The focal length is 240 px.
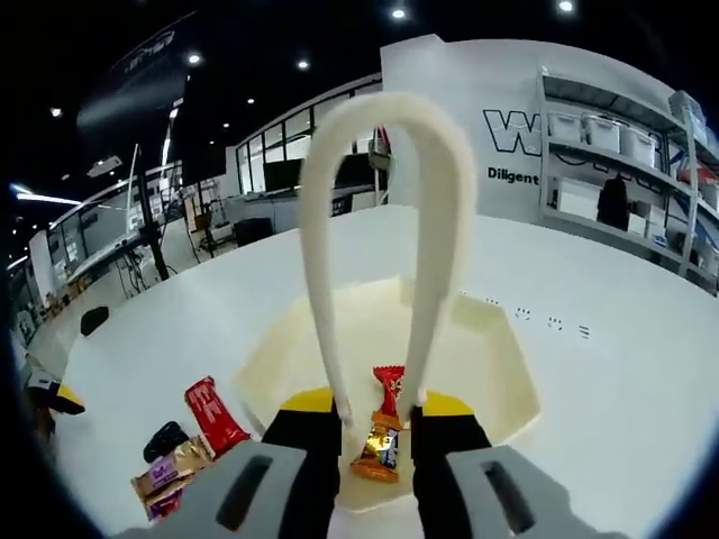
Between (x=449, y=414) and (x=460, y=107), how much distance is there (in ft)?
8.64

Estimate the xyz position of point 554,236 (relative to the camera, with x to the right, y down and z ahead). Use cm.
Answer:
(52.9, -13.7, 53.3)

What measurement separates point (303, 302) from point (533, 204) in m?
2.43

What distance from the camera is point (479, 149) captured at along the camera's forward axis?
1.92 m

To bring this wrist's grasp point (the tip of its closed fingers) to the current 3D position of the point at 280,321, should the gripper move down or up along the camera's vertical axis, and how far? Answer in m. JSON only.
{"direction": "up", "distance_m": 0.023}

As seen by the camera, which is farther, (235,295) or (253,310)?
(235,295)

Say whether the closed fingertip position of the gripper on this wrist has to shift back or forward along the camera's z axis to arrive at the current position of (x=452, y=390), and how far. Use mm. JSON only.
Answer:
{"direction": "forward", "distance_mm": 26}

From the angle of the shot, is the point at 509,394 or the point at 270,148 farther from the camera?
the point at 270,148

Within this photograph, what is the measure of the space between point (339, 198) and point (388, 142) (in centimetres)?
82.3

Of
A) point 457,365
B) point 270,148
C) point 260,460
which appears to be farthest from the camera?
point 270,148

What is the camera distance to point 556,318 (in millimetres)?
218

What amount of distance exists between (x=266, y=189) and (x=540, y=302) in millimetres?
2682

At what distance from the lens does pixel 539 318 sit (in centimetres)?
22.3

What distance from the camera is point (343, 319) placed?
22.8cm

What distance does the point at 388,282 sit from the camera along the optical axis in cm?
25.4

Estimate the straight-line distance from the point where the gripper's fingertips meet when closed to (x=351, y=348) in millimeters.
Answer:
79

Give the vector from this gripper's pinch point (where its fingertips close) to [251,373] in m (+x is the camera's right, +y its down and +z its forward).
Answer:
(-0.096, 0.007, 0.013)

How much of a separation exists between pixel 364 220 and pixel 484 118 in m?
2.08

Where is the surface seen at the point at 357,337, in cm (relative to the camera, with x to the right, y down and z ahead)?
(-1.4, 5.0, 21.3)

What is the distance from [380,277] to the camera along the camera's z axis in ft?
1.12

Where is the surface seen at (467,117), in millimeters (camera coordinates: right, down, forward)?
(948, -1662, 1800)

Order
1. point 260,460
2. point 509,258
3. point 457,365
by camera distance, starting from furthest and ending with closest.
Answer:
point 509,258 → point 457,365 → point 260,460

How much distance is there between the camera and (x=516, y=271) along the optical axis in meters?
0.34

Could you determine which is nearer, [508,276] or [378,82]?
[508,276]

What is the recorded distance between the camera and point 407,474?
3.81 inches

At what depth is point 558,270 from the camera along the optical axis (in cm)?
33.2

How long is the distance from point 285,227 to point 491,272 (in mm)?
2140
